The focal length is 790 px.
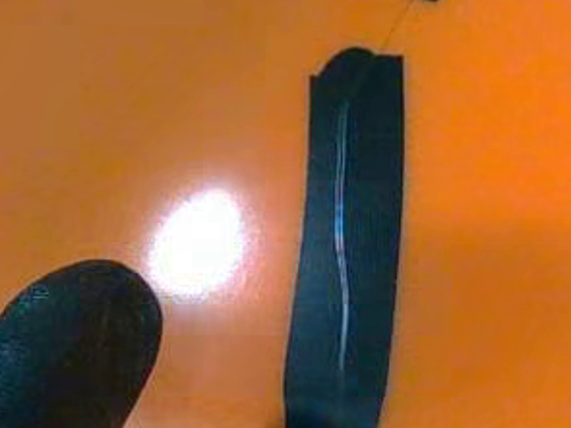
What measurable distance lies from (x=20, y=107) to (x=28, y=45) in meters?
0.014

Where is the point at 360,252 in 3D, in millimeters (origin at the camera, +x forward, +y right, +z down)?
(125, 12, 6)

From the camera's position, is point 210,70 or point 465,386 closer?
point 465,386

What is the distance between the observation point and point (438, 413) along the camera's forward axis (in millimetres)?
112

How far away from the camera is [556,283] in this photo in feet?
0.376

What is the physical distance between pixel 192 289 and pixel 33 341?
0.054m

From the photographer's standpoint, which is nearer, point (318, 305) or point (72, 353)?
point (72, 353)

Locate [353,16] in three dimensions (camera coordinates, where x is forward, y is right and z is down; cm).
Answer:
(14.5, 1.3, -3.6)

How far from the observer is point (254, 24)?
0.149 meters

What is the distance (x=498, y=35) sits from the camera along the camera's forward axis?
0.447 ft

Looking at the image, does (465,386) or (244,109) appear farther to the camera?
(244,109)

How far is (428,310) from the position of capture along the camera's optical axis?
0.119 metres

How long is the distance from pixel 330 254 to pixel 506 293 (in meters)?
0.028

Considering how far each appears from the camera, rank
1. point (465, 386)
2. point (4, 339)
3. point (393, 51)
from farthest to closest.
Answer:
1. point (393, 51)
2. point (465, 386)
3. point (4, 339)

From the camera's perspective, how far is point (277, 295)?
0.126 meters

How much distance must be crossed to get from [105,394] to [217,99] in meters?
0.070

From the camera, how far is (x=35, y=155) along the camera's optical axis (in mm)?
147

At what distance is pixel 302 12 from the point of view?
0.486ft

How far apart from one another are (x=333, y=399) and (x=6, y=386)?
0.058 m

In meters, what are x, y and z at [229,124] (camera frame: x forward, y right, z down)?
(0.142, -0.010, -0.016)

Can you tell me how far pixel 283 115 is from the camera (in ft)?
0.459

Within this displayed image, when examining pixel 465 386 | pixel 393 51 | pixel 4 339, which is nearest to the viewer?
pixel 4 339

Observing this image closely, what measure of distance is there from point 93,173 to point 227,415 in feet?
0.169
